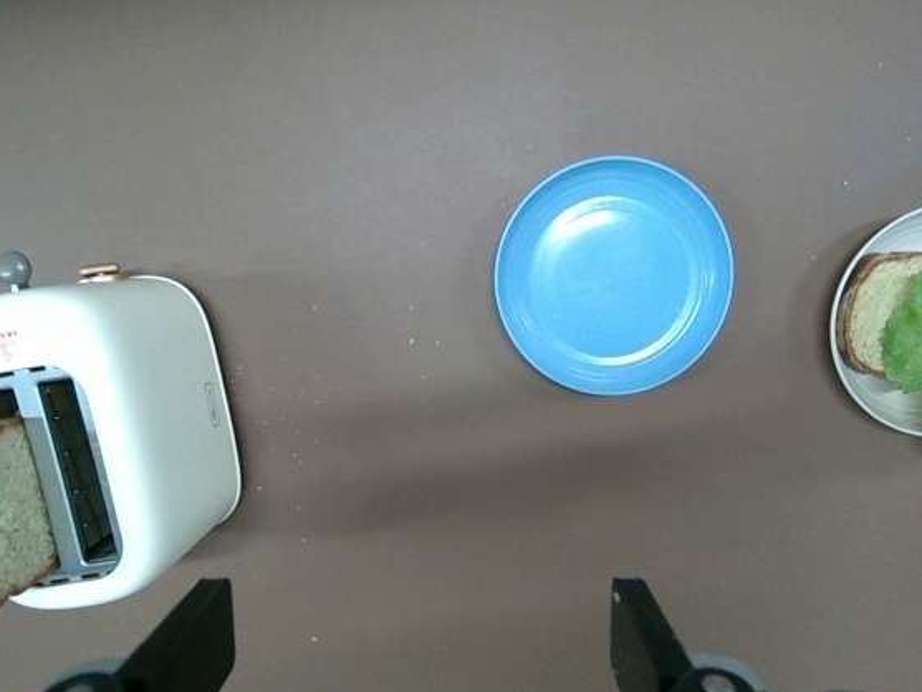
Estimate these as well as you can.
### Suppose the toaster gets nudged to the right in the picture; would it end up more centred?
yes

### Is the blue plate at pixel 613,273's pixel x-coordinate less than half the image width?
no

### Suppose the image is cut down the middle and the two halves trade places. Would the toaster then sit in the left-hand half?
no

